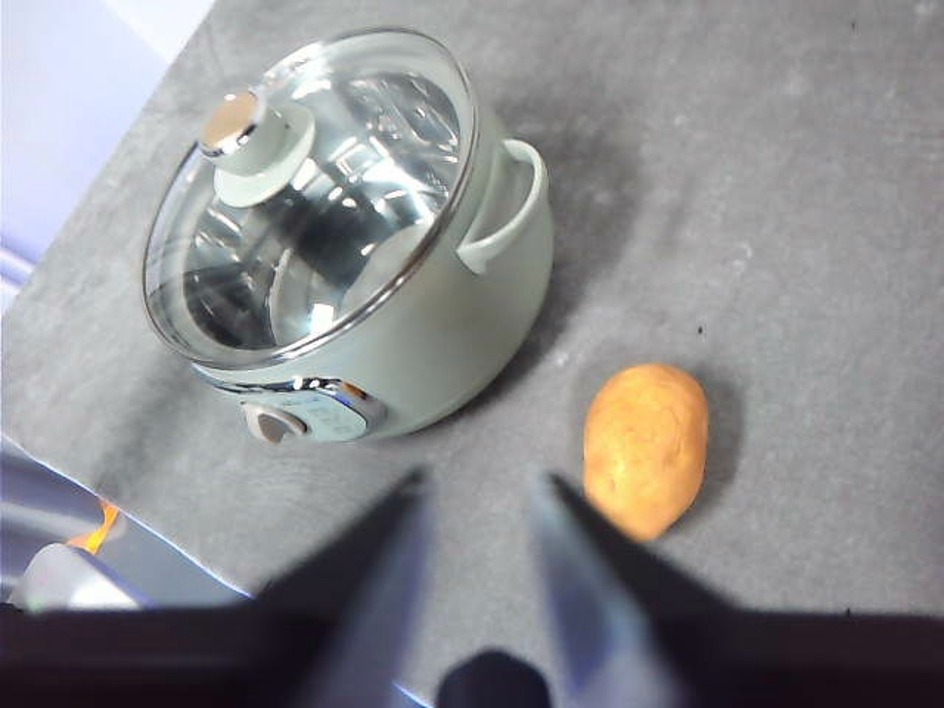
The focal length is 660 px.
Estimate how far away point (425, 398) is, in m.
0.393
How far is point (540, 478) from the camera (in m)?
0.402
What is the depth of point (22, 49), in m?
1.346
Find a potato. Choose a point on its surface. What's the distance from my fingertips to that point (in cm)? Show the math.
Where the fingertips would meet: at (483, 480), depth ~ 13.4 cm
Potato: at (645, 449), depth ~ 31.8 cm
Forward = object depth - fingertip depth = 31.8 - 13.4 = 18.4 cm
Right of the fingertips ~ 7.7 cm
Down from the fingertips ~ 2.1 cm
Straight-line distance = sqrt(forward**2 + right**2 + down**2) = sqrt(18.4**2 + 7.7**2 + 2.1**2) = 20.1 cm
